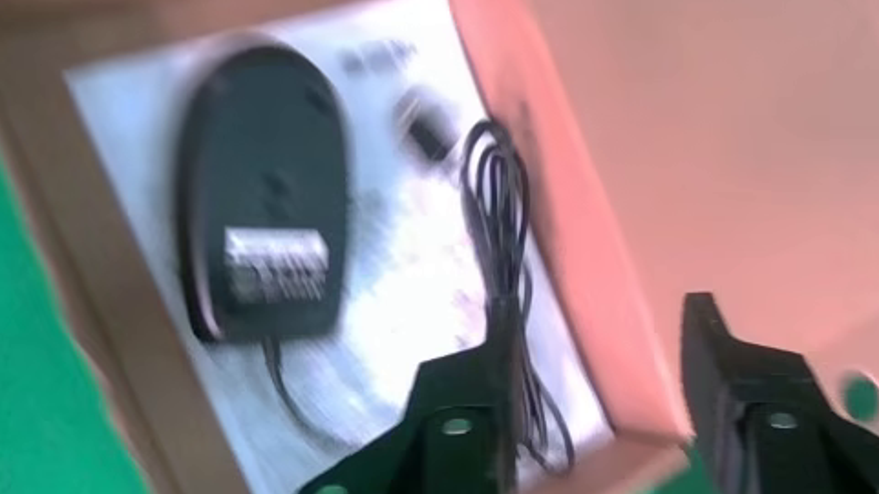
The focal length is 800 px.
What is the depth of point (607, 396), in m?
0.366
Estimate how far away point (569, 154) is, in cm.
31.8
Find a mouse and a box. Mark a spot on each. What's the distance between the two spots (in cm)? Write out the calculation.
Mouse: pixel (260, 191), depth ≈ 29.3 cm
Box: pixel (90, 229), depth ≈ 27.9 cm
Gap in the image plane ≈ 5.7 cm
Depth gap = 29.3 - 27.9 = 1.4 cm
Straight-line distance = √(gap in the image plane² + depth gap²) = √(5.7² + 1.4²) = 5.9 cm
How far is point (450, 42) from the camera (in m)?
0.349
